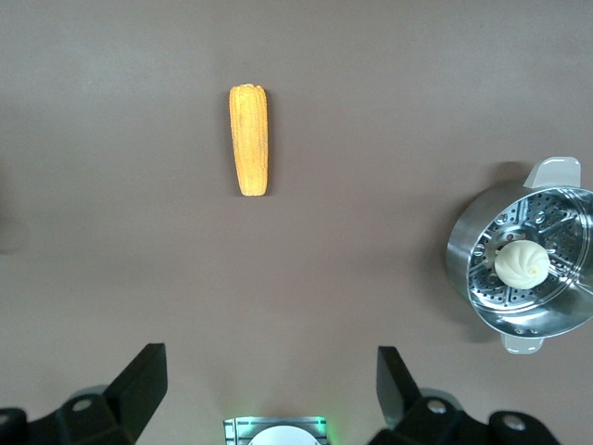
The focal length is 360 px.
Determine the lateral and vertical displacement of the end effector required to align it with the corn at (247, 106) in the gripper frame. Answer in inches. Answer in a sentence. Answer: Move the gripper 2.1 inches to the left and 7.1 inches up.
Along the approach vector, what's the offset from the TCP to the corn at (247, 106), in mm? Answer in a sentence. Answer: Along where the gripper points, the separation between its tips and the corn at (247, 106) is 340 millimetres.
